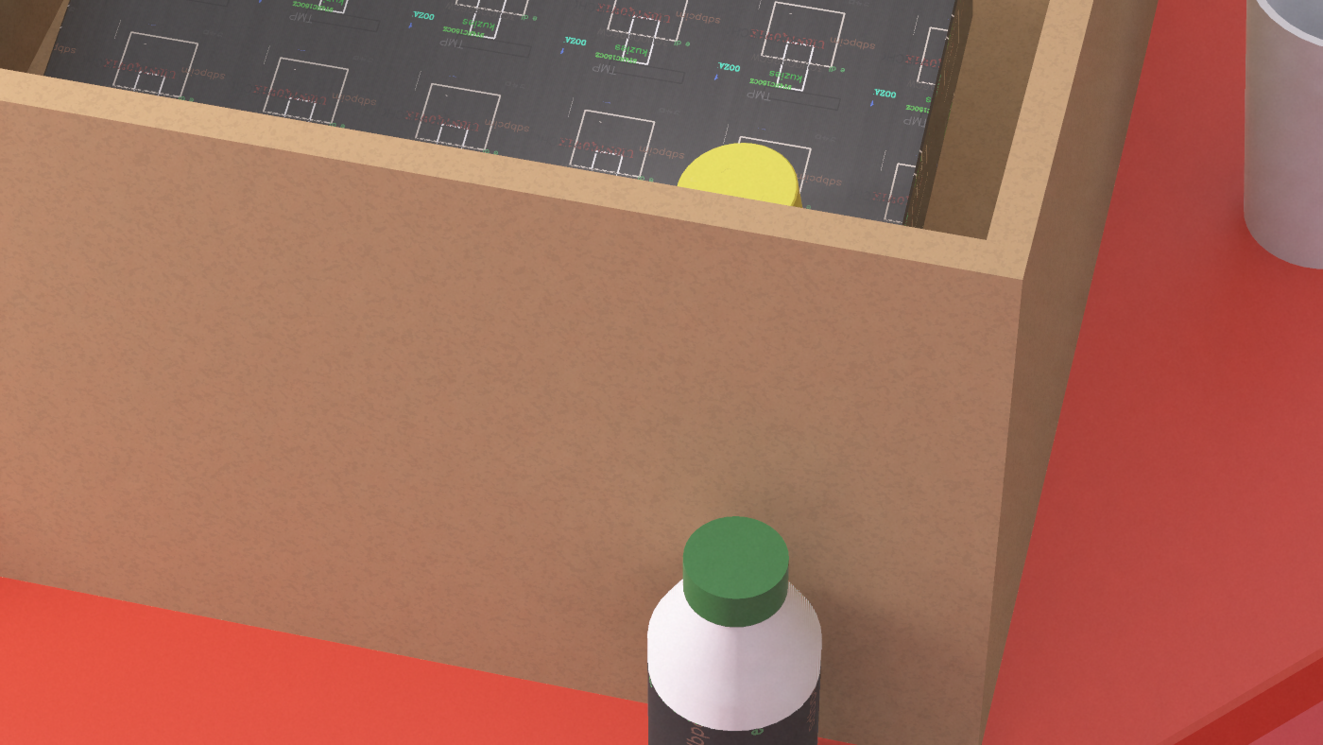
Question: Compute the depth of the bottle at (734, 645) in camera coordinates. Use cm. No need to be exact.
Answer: Roughly 111cm.

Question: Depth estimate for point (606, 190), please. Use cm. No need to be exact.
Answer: I'd say 106cm.

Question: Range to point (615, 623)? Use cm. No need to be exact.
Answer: Around 120cm.

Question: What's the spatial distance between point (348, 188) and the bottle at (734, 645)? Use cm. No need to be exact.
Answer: Looks like 17cm.

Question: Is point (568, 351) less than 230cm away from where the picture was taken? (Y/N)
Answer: Y

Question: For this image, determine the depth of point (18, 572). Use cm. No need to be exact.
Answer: The camera is 125cm from point (18, 572).

